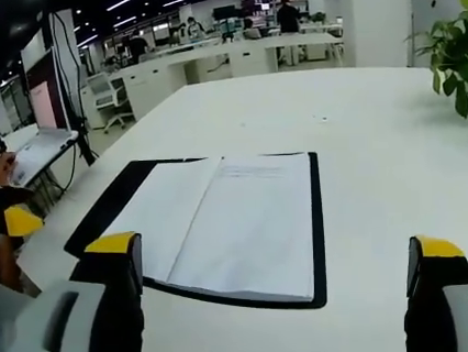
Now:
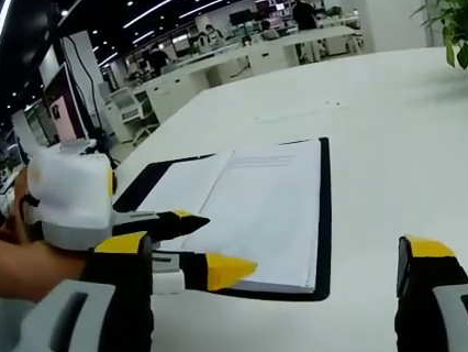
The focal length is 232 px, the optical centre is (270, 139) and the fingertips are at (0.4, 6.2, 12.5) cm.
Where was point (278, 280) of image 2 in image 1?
[276, 290]
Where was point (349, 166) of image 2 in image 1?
[338, 183]
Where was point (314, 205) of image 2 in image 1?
[307, 218]
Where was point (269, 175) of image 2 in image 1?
[261, 186]
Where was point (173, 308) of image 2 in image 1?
[166, 314]
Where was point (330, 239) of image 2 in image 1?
[323, 251]
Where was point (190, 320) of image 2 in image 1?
[186, 326]
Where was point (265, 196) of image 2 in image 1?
[258, 208]
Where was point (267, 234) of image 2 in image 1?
[263, 246]
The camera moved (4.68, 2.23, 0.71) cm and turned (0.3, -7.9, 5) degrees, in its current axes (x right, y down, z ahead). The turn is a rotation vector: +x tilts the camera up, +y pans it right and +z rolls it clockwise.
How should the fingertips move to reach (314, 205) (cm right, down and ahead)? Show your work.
Same point in image 1: (307, 218)
Lens distortion: small
Without the rotation = (307, 218) rotated by (-0.3, 7.9, -5) degrees = (348, 217)
Disparity in x = 348 - 314 = 34 px
Pixels from centre = 348 - 270 = 78 px
Depth = (focal length * move right - pixels from centre * move ahead) / disparity = (232 * 4.68 - 78 * 0.71) / 34 = (1085.76 - 55.38) / 34 = 1030.38 / 34 = 30.3 cm
Right of the camera ~ 6.0 cm
Down from the camera ~ 8.9 cm
Offset = (right, down, depth) - fingertips = (6.0, 8.9, 30.3) - (0.4, 6.2, 12.5) = (5.6, 2.7, 17.8) cm
Between the fingers? no
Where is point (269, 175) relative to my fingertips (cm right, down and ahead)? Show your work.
Same point in image 1: (261, 186)
Lens distortion: small
Without the rotation = (261, 186) rotated by (-0.3, 7.9, -5) degrees = (297, 187)
Disparity in x = 297 - 269 = 28 px
Pixels from centre = 297 - 270 = 27 px
Depth = (focal length * move right - pixels from centre * move ahead) / disparity = (232 * 4.68 - 27 * 0.71) / 28 = (1085.76 - 19.17) / 28 = 1066.59 / 28 = 38.1 cm
Right of the camera = (x - centre x) * depth / focal length = (269 - 270) * 38.1 / 232 = -0.2 cm
Down from the camera = (y - centre y) * depth / focal length = (175 - 139) * 38.1 / 232 = 5.9 cm
Offset = (right, down, depth) - fingertips = (-0.2, 5.9, 38.1) - (0.4, 6.2, 12.5) = (-0.6, -0.3, 25.6) cm
Between the fingers? no
